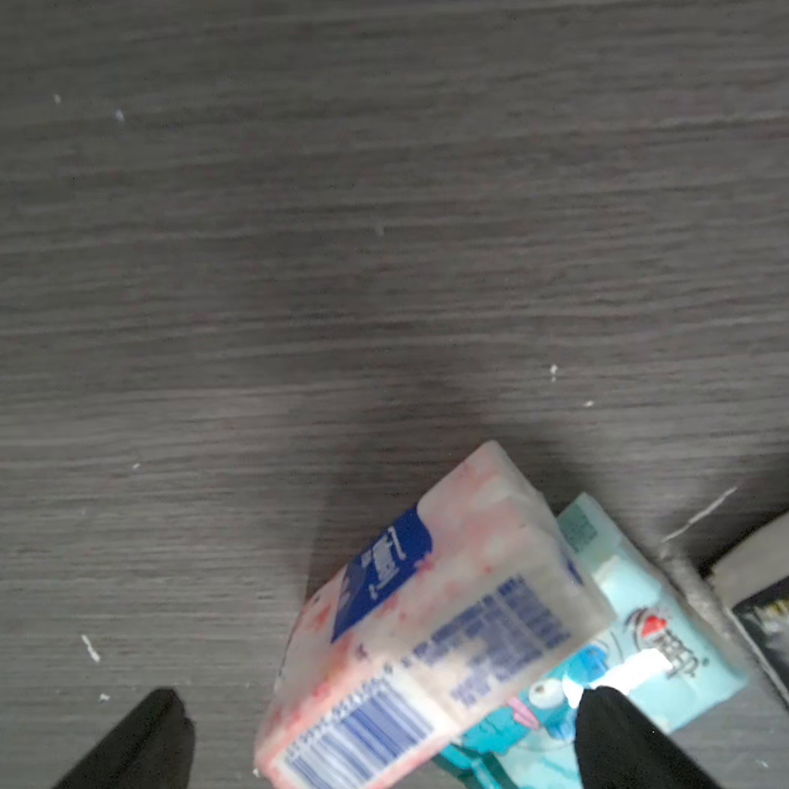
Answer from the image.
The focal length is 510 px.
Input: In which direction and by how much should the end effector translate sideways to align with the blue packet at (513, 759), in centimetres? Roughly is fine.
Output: Right 4 centimetres
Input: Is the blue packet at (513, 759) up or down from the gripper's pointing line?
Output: Down
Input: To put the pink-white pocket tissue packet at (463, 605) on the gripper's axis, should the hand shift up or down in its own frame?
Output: Up
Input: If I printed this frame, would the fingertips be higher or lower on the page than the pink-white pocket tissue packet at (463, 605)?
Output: Lower
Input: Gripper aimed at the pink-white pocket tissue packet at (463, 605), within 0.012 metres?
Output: No
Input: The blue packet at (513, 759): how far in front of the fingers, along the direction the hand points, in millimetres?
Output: 16 millimetres
